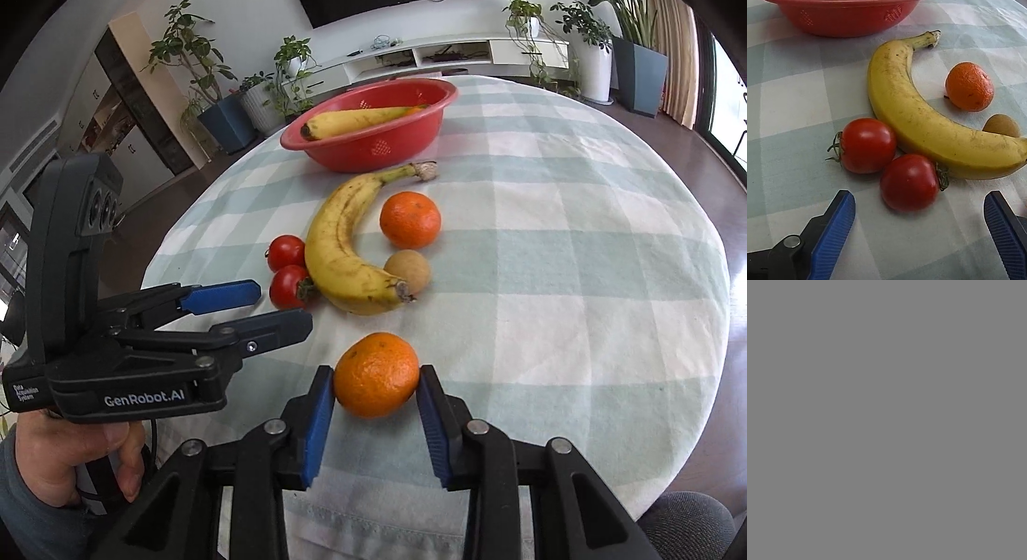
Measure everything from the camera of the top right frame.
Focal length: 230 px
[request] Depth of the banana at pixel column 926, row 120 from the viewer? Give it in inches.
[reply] 5.2 in
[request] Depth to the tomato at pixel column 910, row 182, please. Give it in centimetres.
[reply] 11.5 cm
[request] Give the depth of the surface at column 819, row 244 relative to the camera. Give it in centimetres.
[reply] 7.8 cm
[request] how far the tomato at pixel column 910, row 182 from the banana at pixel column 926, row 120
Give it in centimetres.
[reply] 3.8 cm
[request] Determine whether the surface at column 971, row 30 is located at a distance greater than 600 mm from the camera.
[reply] no
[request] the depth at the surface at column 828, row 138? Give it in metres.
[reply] 0.151 m
